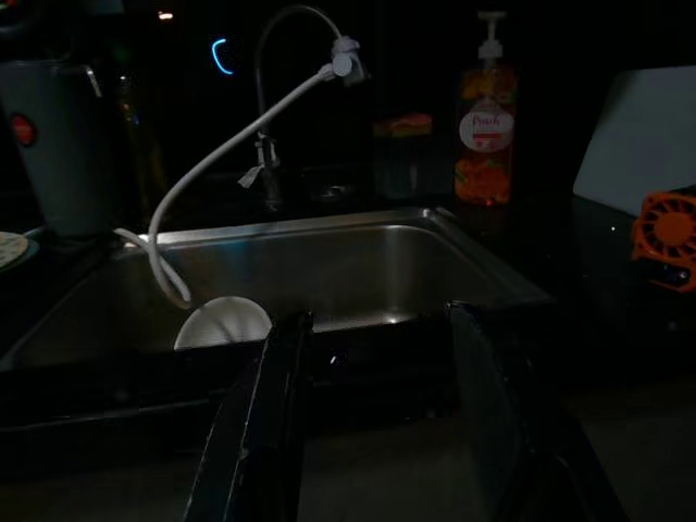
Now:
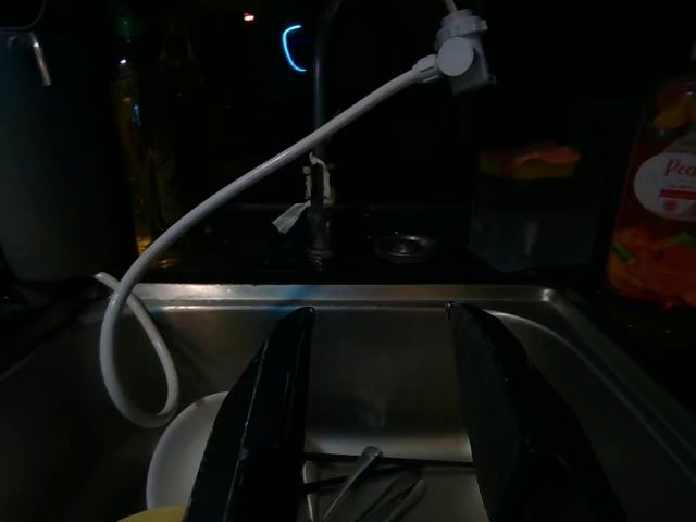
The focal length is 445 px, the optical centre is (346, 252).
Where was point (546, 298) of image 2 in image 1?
[425, 214]
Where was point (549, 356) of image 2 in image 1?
[426, 244]
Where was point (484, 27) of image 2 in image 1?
[358, 46]
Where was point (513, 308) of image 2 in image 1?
[405, 222]
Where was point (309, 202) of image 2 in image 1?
[262, 165]
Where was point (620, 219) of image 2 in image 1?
[456, 155]
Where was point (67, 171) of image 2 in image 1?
[94, 156]
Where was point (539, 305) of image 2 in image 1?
[422, 219]
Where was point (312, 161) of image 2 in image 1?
[261, 137]
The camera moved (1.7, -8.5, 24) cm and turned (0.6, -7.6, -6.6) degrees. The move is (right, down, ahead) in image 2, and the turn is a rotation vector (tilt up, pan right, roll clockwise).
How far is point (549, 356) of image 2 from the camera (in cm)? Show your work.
In image 1: (426, 244)
Lens distortion: small
Corrected for the turn = (426, 244) rotated by (-0.6, 7.6, 6.6) degrees = (489, 262)
Parallax in y = 262 - 356 = -94 px
Pixels from centre = 262 - 252 = 10 px
Depth = (focal length * move down - pixels from centre * move ahead) / parallax = (445 * (-8.5) - 10 * 24) / (-94) = (-3782.5 - 240) / (-94) = -4022.5 / (-94) = 42.8 cm
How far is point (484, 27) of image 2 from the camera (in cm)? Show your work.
In image 1: (358, 46)
Lens distortion: small
Corrected for the turn = (358, 46) rotated by (-0.6, 7.6, 6.6) degrees = (441, 55)
Parallax in x = 441 - 484 = -43 px
Pixels from centre = 441 - 346 = 95 px
Depth = (focal length * move right - pixels from centre * move ahead) / parallax = (445 * 1.7 - 95 * 24) / (-43) = (756.5 - 2280) / (-43) = -1523.5 / (-43) = 35.4 cm
